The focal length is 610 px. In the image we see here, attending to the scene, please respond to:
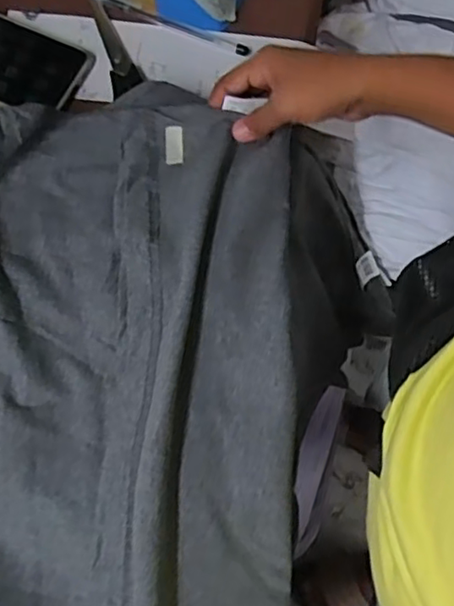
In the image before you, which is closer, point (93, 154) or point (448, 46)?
point (93, 154)

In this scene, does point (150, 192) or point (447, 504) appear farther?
point (150, 192)

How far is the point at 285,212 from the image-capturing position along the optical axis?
473 millimetres

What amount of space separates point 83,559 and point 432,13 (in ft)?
2.18

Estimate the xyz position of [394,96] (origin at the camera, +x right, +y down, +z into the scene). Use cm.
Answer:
(11.6, -14.3, 40.8)

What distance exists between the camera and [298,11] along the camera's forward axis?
1.810 ft

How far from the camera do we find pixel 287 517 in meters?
0.43

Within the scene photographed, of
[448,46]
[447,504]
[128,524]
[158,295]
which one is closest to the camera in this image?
[447,504]

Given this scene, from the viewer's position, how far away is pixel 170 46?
543 millimetres

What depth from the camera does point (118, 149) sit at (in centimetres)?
47.7

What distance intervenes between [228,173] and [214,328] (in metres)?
0.12

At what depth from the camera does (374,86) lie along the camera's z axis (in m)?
0.41

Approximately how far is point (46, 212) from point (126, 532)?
0.23 meters

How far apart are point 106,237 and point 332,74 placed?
0.660 feet

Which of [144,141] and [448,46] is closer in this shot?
[144,141]

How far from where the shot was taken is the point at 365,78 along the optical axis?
0.41m

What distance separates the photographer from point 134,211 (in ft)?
1.52

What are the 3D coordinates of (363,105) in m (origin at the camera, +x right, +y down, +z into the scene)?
(0.098, -0.142, 0.425)

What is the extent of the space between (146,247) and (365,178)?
0.32 meters

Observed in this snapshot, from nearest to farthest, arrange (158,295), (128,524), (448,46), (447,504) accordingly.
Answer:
(447,504)
(128,524)
(158,295)
(448,46)

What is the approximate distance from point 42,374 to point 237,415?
13.8 centimetres

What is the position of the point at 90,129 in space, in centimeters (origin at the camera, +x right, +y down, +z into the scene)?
(-10.3, -13.4, 48.2)

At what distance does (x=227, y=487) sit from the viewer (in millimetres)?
417
